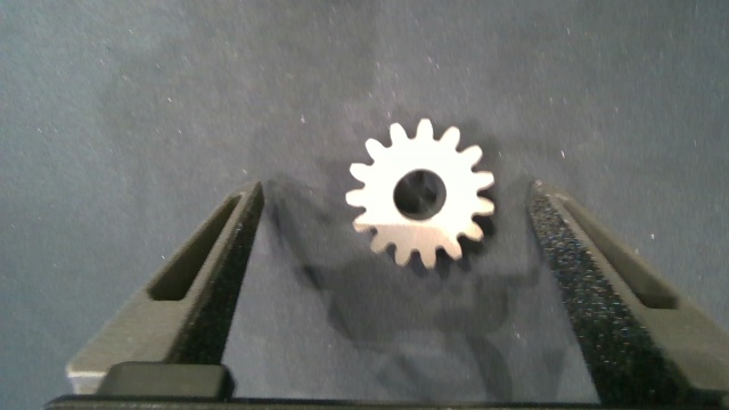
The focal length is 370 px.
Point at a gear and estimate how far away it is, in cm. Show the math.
Pixel: (431, 232)
Edge pixels: (376, 232), (473, 145)
Size in the image = sqrt((473 - 376)**2 + (232 - 145)**2) = 130 px
True size ~ 3.7 cm
Distance = focal length * true size / size in the image = 370 * 3.7 / 130 = 10.5 cm
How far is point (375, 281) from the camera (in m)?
0.135
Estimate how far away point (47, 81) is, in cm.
13.3
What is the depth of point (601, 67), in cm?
12.3
